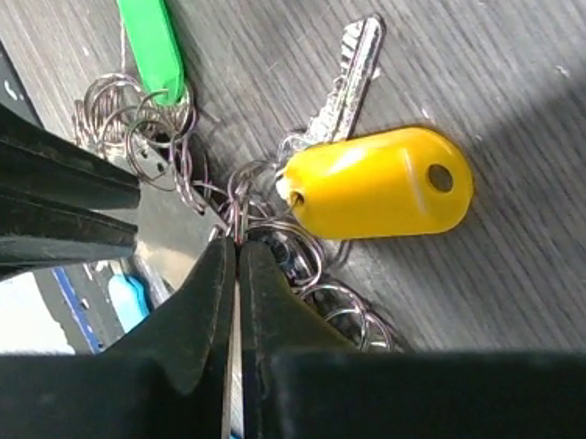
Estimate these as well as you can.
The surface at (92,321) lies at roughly 30.4 cm from the camera.
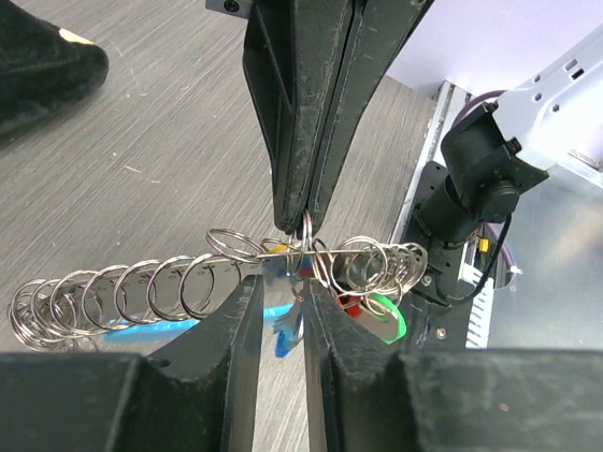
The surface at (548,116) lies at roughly 33.6 cm from the camera.
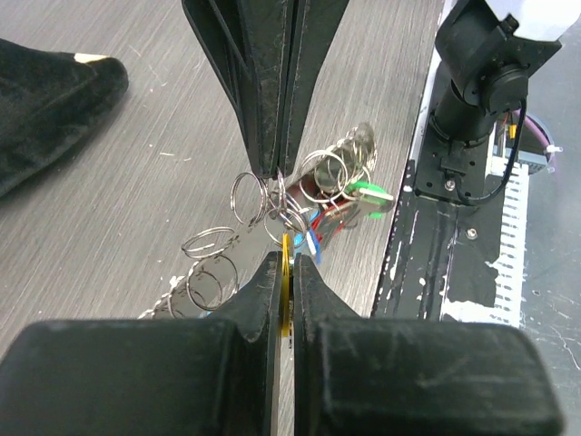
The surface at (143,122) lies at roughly 43.6 cm from the camera.
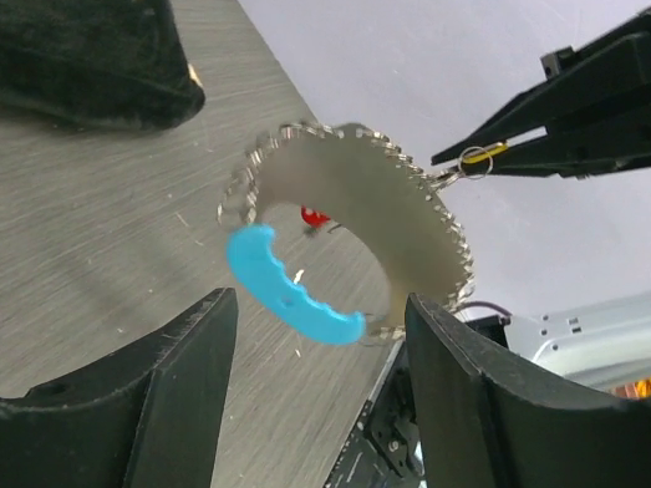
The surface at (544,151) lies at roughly 25.5 cm from the camera.
